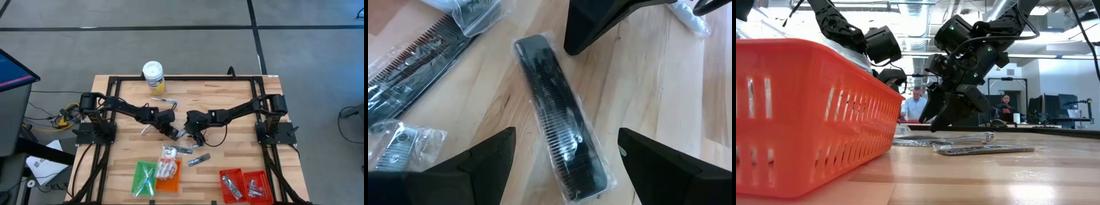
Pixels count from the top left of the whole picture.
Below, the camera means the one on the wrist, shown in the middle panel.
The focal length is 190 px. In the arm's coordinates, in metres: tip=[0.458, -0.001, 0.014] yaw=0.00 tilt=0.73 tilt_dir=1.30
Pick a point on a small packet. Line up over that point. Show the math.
Small packet: at (393, 144)
Spot straight below the gripper: (556, 140)
Offset right in the image ≈ -0.100 m
Offset up in the image ≈ -0.007 m
Image right, in the arm's axes = (cos(yaw), sin(yaw)) = (cos(0.00), sin(0.00)) = (1.000, 0.000)
Image up, in the arm's axes = (-sin(yaw), cos(yaw)) = (0.000, 1.000)
Move = offset right × image right + offset up × image up = -0.100 × (1.000, 0.000) + (-0.007) × (0.000, 1.000) = (-0.100, -0.007) m
Target = tip + move = (0.458, -0.001) + (-0.100, -0.007) = (0.358, -0.008) m
Distance to move = √((-0.100)² + (-0.007)²) = 0.100 m
Lined up already (within 0.02 m)? 0.100 ≥ 0.02, so no
